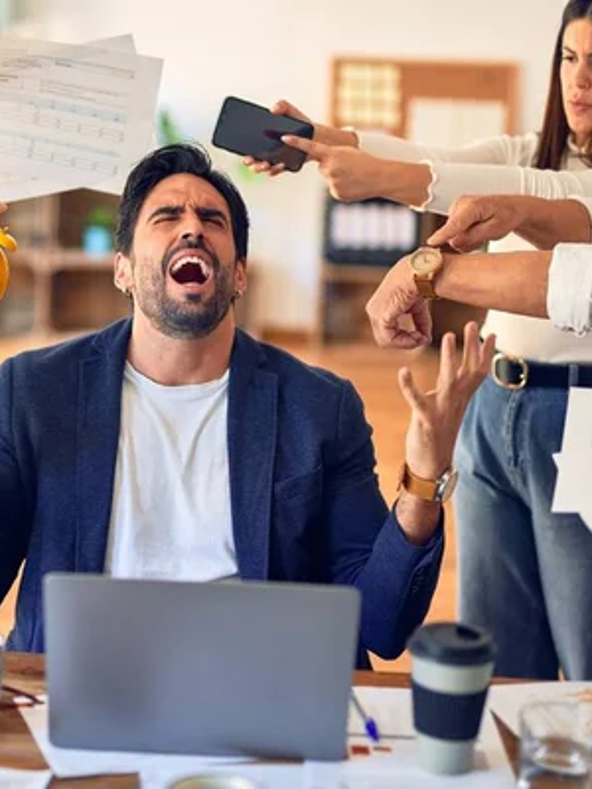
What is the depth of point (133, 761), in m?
1.540
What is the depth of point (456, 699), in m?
1.502
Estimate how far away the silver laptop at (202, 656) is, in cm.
149.3
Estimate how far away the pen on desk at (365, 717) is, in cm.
163.1
